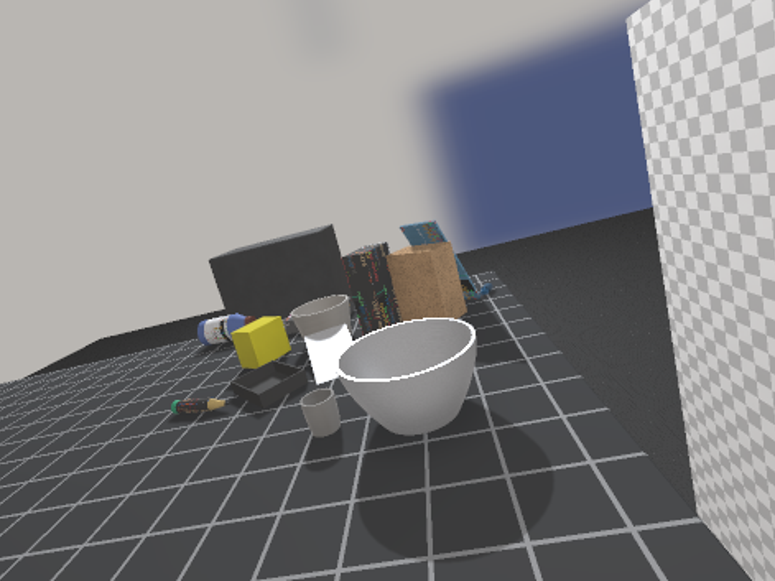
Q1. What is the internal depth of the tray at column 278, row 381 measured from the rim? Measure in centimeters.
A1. 2 cm.

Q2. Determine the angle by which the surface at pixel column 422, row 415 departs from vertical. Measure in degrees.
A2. 27°.

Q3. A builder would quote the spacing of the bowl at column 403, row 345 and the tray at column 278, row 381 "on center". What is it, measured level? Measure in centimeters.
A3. 25 cm.

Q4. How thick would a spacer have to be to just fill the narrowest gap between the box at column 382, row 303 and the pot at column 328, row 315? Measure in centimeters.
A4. 2 cm.

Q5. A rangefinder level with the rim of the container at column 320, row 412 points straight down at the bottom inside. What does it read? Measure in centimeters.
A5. 3 cm.

